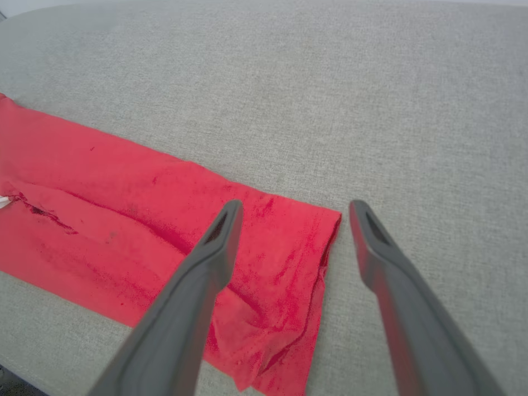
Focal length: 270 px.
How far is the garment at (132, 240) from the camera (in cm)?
21.2
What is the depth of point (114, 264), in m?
0.21
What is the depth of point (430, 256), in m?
0.18
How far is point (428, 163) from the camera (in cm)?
21.4
